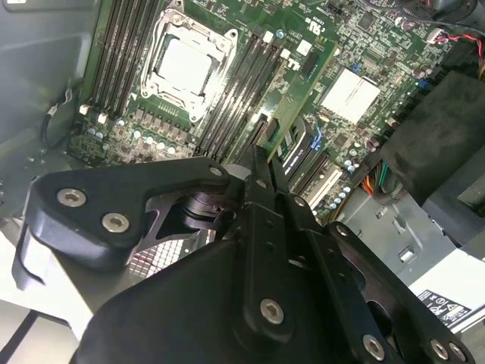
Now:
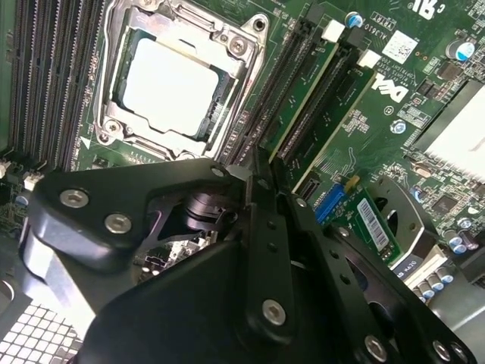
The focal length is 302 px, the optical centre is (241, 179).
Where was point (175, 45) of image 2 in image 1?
[189, 43]
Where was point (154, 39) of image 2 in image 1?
[179, 39]
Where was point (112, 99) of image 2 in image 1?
[153, 70]
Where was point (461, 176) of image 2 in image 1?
[347, 122]
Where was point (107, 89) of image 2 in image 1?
[150, 65]
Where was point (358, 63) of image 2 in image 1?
[280, 55]
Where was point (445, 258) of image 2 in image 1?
[341, 172]
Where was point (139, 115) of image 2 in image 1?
[167, 80]
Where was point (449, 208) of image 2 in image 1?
[343, 142]
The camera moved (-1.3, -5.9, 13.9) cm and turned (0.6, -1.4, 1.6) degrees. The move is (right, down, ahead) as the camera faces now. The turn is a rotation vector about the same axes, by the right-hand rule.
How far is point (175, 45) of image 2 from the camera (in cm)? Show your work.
Same point in image 1: (189, 43)
Lens distortion: small
With the camera's turn undone = (189, 43) rotated by (-0.6, 1.4, -1.6) degrees = (193, 49)
Shift in x = 193 − 175 = 18 px
Pixels from centre = 193 − 241 = -48 px
Depth = (focal length × move right − pixels from centre × move ahead) / shift = (302 × (-1.3) − (-48) × 13.9) / 18 = (-392.6 − (-667.2)) / 18 = 274.6 / 18 = 15.3 cm
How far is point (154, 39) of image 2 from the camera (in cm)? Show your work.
Same point in image 1: (179, 39)
Lens distortion: small
With the camera's turn undone = (179, 39) rotated by (-0.6, 1.4, -1.6) degrees = (183, 45)
Shift in x = 183 − 154 = 29 px
Pixels from centre = 183 − 241 = -58 px
Depth = (focal length × move right − pixels from centre × move ahead) / shift = (302 × (-1.3) − (-58) × 13.9) / 29 = (-392.6 − (-806.2)) / 29 = 413.6 / 29 = 14.3 cm
